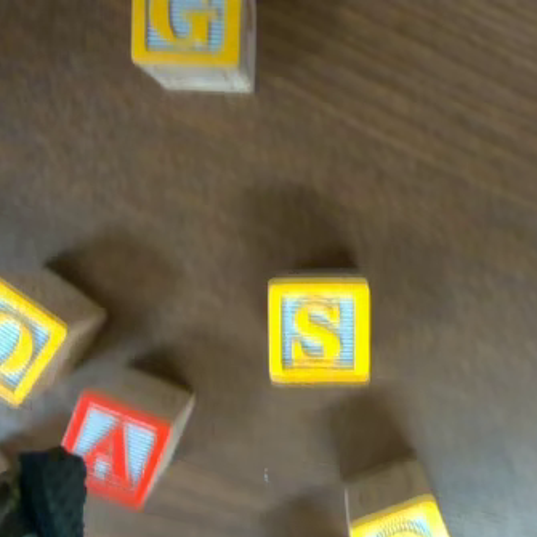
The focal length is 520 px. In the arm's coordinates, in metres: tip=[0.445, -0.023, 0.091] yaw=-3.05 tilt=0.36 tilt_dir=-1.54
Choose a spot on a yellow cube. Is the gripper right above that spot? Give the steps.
Yellow cube: pixel (191, 32)
Where the gripper would land: (332, 379)
Error right in the picture ~ -0.041 m
Error up in the picture ~ 0.101 m
Picture right, in the arm's axes = (cos(yaw), sin(yaw)) = (cos(-3.05), sin(-3.05)) = (-0.996, -0.091)
Picture up, in the arm's axes = (-sin(yaw), cos(yaw)) = (0.091, -0.996)
Move = error right * picture right + error up * picture up = -0.041 * (-0.996, -0.091) + 0.101 * (0.091, -0.996) = (0.050, -0.097) m
Goal = tip + move = (0.445, -0.023) + (0.050, -0.097) = (0.495, -0.120) m
Length of the move = sqrt(0.050**2 + (-0.097)**2) = 0.109 m
Lined up (within 0.02 m)? 0.109 >= 0.02, so no
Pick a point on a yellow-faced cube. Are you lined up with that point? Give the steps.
Yellow-faced cube: pixel (319, 305)
Where the gripper would land: (332, 379)
Error right in the picture ~ -0.005 m
Error up in the picture ~ 0.024 m
Picture right, in the arm's axes = (cos(yaw), sin(yaw)) = (cos(-3.05), sin(-3.05)) = (-0.996, -0.091)
Picture up, in the arm's axes = (-sin(yaw), cos(yaw)) = (0.091, -0.996)
Move = error right * picture right + error up * picture up = -0.005 * (-0.996, -0.091) + 0.024 * (0.091, -0.996) = (0.007, -0.023) m
Goal = tip + move = (0.445, -0.023) + (0.007, -0.023) = (0.452, -0.046) m
Length of the move = sqrt(0.007**2 + (-0.023)**2) = 0.024 m
Lined up (within 0.02 m)? 0.024 >= 0.02, so no
